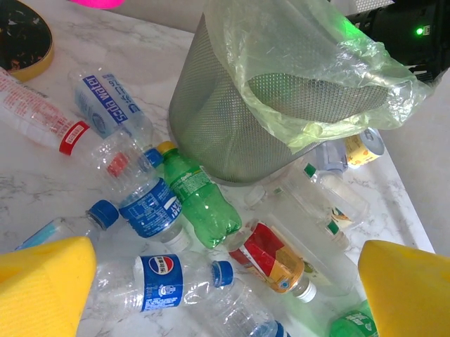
### Reading the objects left to right like words in a sentence, does the Pepsi-label bottle at (x=162, y=274) come after or before the red-label bottle at (x=271, y=260)?
before

### Measuring the gap starting at the gripper and ending at the Pepsi-label bottle at (x=162, y=274), which direction would the ruler point, from the camera's view, right or left?
left

### In the camera's image, would moving the yellow-capped green bottle at (x=200, y=203) straight to the left head it toward the red-label bottle at (x=271, y=260)?
no

